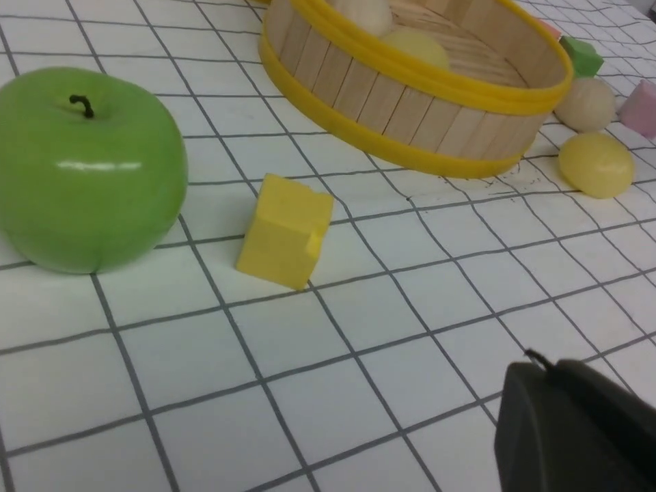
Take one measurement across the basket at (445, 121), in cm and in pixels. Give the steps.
Actual span ≈ 18.8 cm
Edge pixels: (279, 88), (568, 88)
Apparent span = 568 - 279 = 289 px
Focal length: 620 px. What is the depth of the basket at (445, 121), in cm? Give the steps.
Depth = focal length × actual span / apparent span = 620 × 18.8 / 289 = 40.3 cm
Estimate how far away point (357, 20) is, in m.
0.390
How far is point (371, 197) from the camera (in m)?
0.358
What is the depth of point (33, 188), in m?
0.213
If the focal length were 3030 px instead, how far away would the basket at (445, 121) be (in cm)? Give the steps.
Depth = focal length × actual span / apparent span = 3030 × 18.8 / 289 = 197.1 cm
